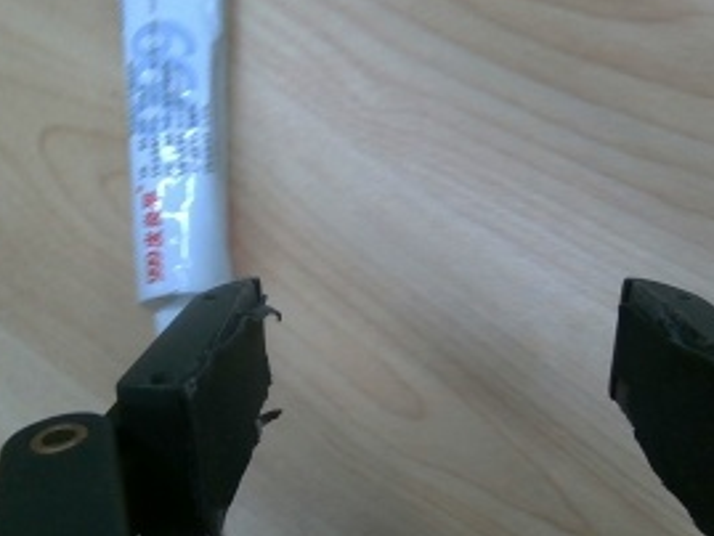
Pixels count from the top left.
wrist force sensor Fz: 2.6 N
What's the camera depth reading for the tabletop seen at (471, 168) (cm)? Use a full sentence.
Judging by eye, the tabletop seen at (471, 168) is 14.8 cm from the camera.
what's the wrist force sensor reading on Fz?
The wrist force sensor reads 2.6 N on Fz.
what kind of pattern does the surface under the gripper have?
Light wood grain
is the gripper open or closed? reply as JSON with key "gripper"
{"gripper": "open"}
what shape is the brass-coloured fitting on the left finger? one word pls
Round
